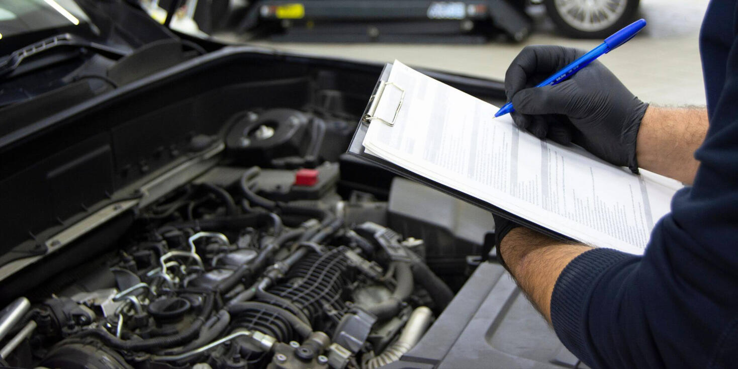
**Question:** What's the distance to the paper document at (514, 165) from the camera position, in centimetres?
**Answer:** 85.4 centimetres.

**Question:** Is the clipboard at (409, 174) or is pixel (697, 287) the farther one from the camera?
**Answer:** The clipboard at (409, 174).

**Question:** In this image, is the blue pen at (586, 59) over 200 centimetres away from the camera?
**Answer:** No.

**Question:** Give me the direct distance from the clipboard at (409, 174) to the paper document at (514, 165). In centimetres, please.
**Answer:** 11.2 centimetres.

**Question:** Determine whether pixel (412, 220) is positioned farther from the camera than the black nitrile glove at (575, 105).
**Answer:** Yes.

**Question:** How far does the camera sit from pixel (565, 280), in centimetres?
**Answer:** 76.5 centimetres.

